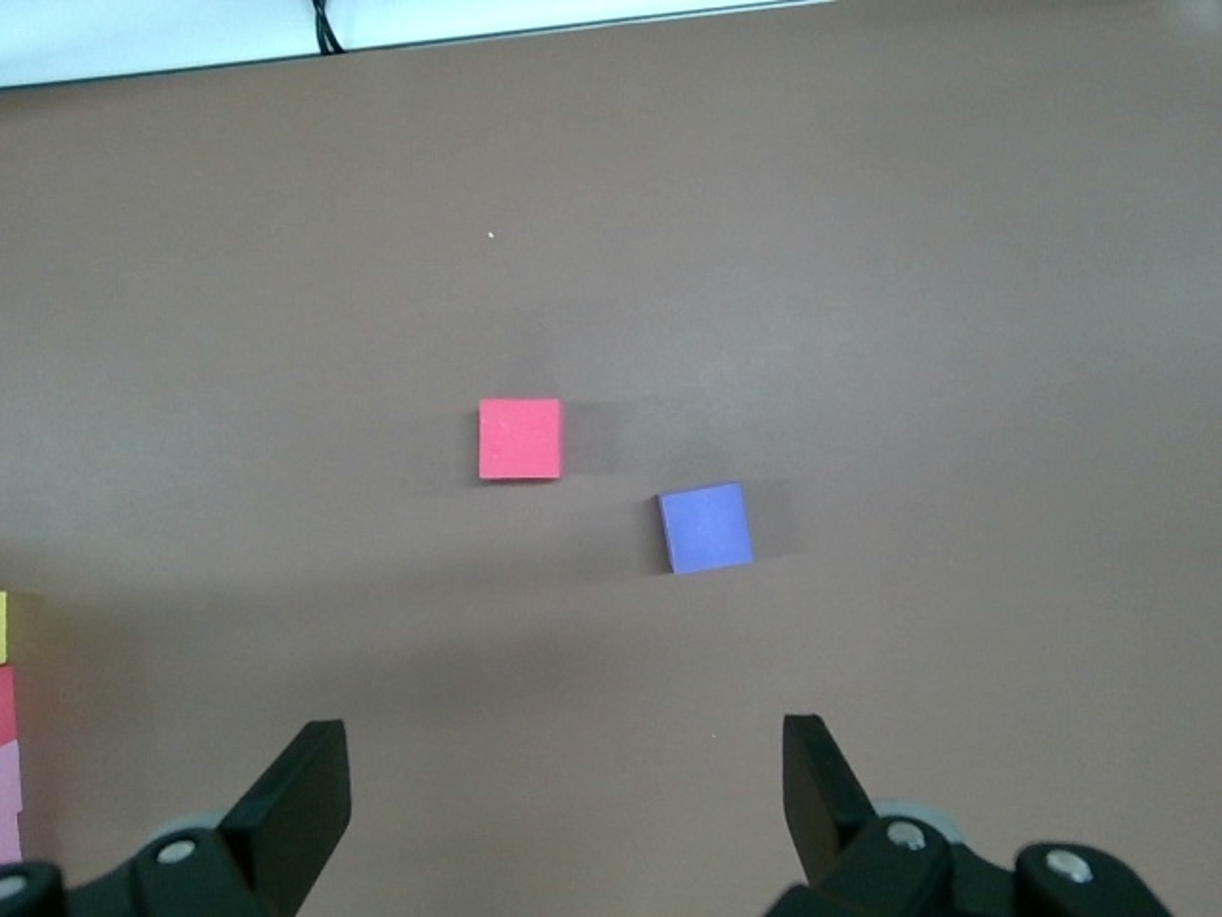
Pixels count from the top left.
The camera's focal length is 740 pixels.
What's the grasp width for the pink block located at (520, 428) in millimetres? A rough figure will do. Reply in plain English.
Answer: I'd say 61 mm.
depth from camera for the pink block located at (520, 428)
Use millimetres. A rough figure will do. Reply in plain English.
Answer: I'd estimate 550 mm.
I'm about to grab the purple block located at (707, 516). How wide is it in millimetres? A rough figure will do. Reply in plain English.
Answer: I'd put it at 61 mm.
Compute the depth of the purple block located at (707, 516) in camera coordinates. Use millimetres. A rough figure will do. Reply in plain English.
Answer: Roughly 550 mm.
